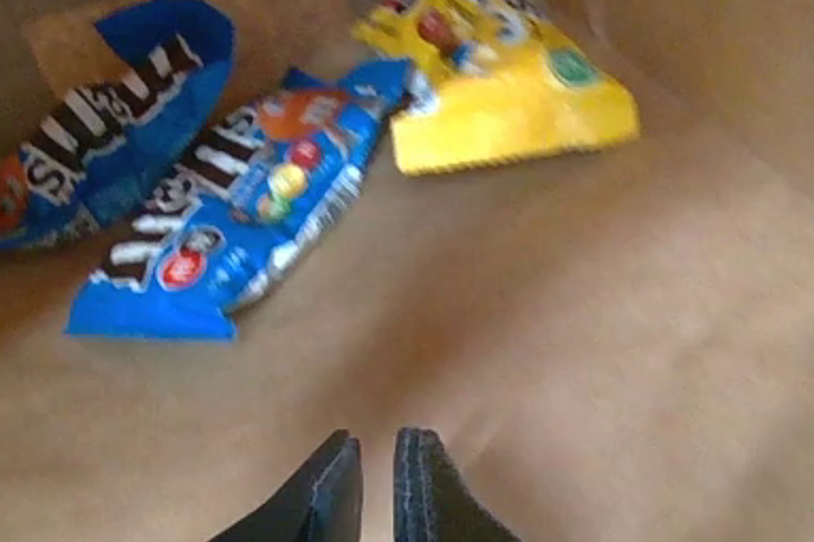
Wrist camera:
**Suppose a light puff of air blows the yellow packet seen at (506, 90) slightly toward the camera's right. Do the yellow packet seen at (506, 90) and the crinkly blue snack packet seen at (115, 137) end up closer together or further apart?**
Further apart

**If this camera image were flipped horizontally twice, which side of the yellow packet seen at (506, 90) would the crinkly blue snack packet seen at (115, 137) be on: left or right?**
Left

